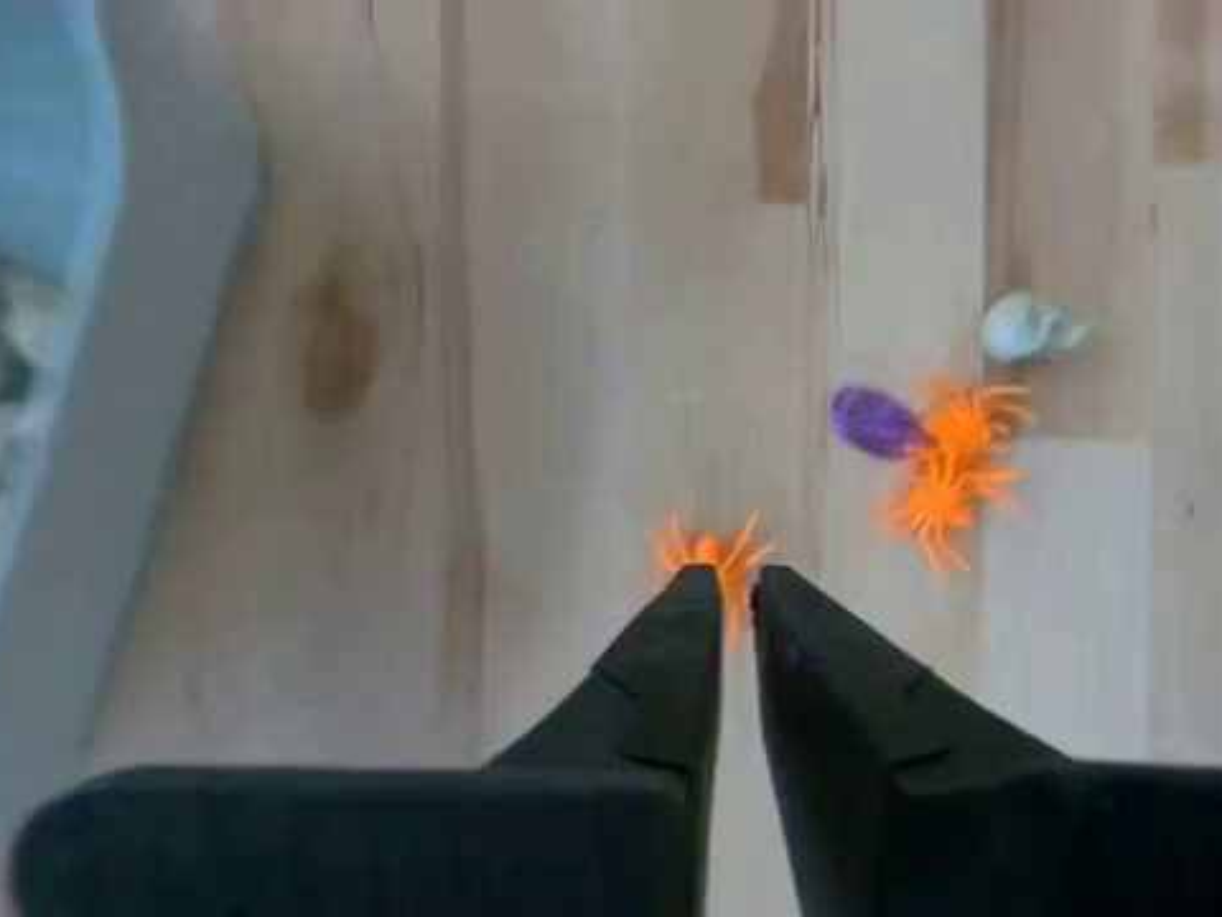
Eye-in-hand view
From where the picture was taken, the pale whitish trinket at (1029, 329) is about 19.0 cm away.
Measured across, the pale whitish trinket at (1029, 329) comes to 2.0 cm.
